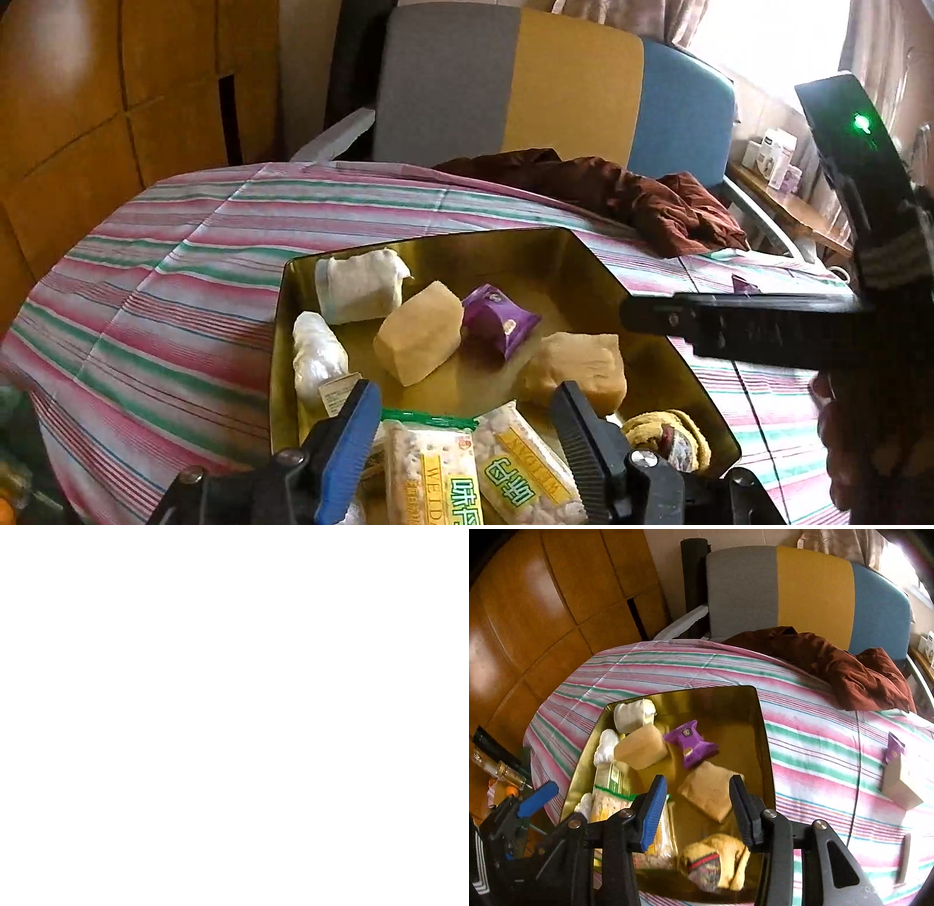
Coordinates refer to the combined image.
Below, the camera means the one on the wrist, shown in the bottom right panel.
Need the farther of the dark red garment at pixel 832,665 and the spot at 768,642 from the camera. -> spot at 768,642
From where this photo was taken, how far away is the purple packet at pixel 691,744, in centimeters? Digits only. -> 24.7
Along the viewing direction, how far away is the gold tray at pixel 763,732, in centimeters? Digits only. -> 21.2
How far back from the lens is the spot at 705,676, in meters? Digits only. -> 0.381
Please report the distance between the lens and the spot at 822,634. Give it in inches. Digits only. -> 23.1
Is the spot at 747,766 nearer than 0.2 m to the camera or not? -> No
